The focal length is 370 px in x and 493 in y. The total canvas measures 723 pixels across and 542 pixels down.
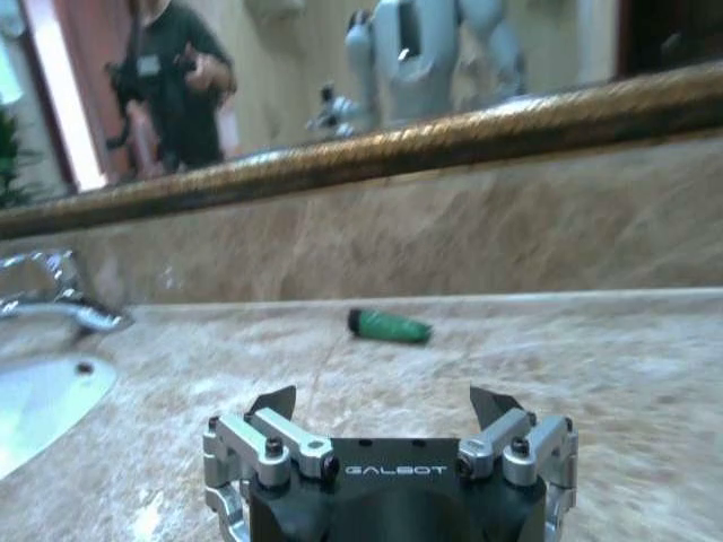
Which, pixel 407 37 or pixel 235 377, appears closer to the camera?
pixel 235 377

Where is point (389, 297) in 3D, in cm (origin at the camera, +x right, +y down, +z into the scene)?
(3.2, 1.8, 51.1)

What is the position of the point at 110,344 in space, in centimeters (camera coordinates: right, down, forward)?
(-40.7, 7.6, 57.9)

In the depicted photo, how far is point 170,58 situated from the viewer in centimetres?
149.5

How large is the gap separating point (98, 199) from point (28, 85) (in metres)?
1.288

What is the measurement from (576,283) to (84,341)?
0.749m

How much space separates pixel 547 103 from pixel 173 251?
59.1 cm

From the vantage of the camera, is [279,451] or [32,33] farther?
[32,33]

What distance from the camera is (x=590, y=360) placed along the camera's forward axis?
33.1cm

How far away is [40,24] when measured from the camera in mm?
1594

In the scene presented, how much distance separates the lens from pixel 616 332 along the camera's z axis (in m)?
0.358

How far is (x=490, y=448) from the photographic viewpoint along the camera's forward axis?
0.420 feet

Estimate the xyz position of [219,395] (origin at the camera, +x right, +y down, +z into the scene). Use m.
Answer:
(-0.161, 0.095, 0.402)

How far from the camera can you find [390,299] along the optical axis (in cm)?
50.9

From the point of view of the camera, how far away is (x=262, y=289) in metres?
0.591

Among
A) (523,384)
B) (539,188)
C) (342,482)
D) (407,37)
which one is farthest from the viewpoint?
(407,37)

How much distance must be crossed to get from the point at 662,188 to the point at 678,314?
0.321 feet

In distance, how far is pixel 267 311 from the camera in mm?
571

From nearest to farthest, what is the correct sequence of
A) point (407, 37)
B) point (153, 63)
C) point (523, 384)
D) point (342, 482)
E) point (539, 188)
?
1. point (342, 482)
2. point (523, 384)
3. point (539, 188)
4. point (407, 37)
5. point (153, 63)

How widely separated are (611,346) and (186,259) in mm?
614

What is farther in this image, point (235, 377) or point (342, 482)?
point (235, 377)

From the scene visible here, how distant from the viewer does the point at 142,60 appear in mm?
1474

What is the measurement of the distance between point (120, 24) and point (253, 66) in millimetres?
785
